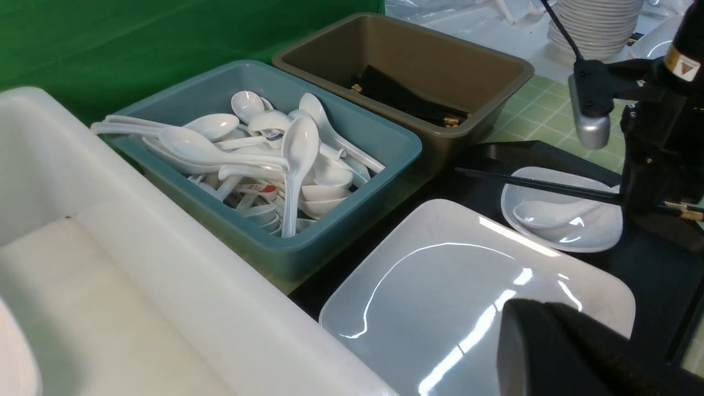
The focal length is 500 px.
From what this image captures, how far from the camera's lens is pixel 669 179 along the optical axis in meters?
0.42

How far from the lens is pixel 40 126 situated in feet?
1.58

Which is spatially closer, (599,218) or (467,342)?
(467,342)

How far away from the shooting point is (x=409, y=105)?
29.44 inches

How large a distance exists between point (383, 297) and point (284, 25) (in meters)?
0.45

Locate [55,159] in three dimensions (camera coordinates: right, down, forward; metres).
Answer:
(-0.298, -0.044, 0.499)

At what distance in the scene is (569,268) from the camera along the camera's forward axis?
0.51 metres

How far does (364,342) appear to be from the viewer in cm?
45.7

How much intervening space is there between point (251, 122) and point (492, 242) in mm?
315

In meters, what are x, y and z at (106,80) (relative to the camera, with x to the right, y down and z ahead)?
(-0.285, -0.143, 0.577)

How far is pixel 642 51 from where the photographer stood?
2.690ft

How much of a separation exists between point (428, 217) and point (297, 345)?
29.1 cm

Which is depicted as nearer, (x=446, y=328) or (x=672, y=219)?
(x=446, y=328)

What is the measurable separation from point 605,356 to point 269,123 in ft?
1.73

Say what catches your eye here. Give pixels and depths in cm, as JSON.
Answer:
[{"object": "plate", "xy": [440, 291], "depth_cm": 50.2}]

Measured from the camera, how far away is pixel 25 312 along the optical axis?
0.47 m

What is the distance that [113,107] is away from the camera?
597mm
